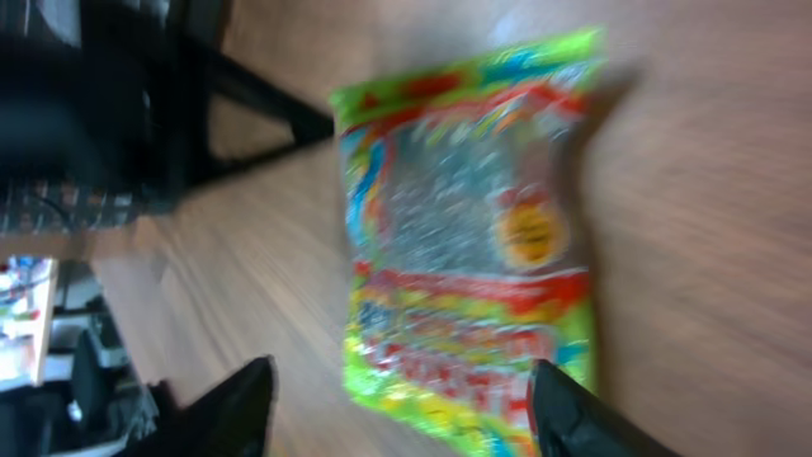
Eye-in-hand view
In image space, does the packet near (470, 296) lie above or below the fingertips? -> Above.
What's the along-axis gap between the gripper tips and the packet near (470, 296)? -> 0.079 metres.
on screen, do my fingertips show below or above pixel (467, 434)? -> Above.
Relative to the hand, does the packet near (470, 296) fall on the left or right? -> Right.
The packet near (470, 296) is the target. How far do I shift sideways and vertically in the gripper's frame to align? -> 0.029 metres to the right, 0.031 metres down.
